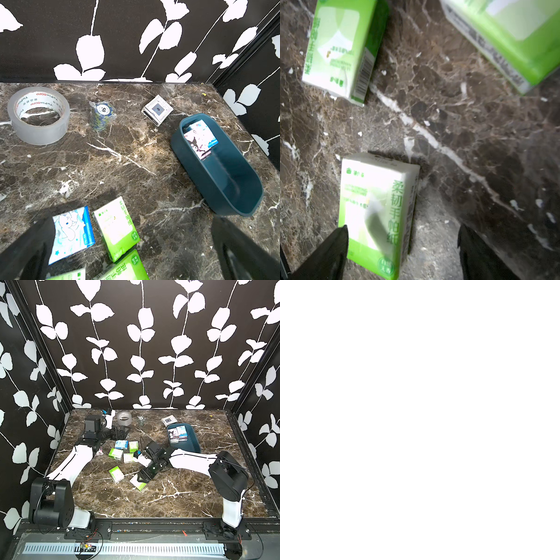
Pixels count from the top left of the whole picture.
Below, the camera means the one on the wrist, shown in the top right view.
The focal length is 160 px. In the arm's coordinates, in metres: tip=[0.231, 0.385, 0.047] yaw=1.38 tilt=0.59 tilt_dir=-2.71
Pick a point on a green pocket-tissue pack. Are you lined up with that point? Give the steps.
Green pocket-tissue pack: at (375, 206)
Spot straight below the gripper: (408, 224)
Offset right in the image ≈ -0.021 m
Offset up in the image ≈ 0.010 m
Image right, in the arm's axes = (cos(yaw), sin(yaw)) = (cos(1.38), sin(1.38)) = (0.190, 0.982)
Image up, in the arm's axes = (-sin(yaw), cos(yaw)) = (-0.982, 0.190)
Move = offset right * image right + offset up * image up = -0.021 * (0.190, 0.982) + 0.010 * (-0.982, 0.190) = (-0.014, -0.019) m
Target = tip + move = (0.231, 0.385) + (-0.014, -0.019) = (0.217, 0.366) m
Length of the move = sqrt((-0.014)^2 + (-0.019)^2) = 0.024 m
Lined up (within 0.02 m)? 0.024 >= 0.02, so no
